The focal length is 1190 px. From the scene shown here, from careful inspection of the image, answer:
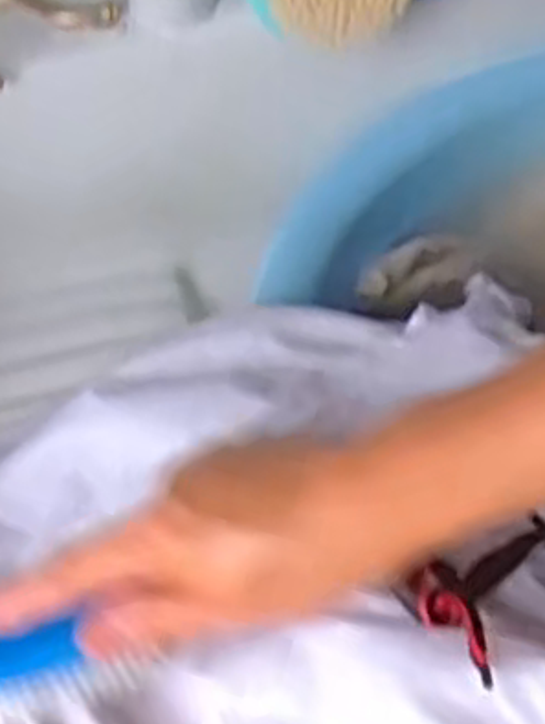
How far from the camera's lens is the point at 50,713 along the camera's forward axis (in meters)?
0.460

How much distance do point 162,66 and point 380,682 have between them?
0.307 meters

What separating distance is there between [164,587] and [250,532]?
4.2cm

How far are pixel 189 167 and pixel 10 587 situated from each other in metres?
0.268

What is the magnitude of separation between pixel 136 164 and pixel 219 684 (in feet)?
0.911

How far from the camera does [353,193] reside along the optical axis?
67.1cm

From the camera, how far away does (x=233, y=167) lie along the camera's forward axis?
0.647m

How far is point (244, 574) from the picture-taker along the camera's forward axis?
15.84 inches

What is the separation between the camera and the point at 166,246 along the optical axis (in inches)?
26.42

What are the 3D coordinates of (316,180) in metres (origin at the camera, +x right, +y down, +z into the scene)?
(0.025, -0.102, 0.663)

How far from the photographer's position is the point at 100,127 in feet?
1.921

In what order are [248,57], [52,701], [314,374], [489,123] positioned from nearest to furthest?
[52,701] → [314,374] → [248,57] → [489,123]

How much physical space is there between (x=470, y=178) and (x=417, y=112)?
50 millimetres

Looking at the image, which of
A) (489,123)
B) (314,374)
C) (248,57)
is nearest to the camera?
(314,374)

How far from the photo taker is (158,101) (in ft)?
1.936

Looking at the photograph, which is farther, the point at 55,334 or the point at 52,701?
the point at 55,334

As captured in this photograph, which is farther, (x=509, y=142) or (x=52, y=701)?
(x=509, y=142)

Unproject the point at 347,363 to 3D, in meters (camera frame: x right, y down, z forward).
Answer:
(0.034, 0.001, 0.528)

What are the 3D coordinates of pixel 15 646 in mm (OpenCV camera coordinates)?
(-95, 105, 441)

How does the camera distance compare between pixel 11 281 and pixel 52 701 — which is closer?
pixel 52 701

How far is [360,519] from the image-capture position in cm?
38.5

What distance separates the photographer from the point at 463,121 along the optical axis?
64.2 cm

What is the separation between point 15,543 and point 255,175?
0.248m
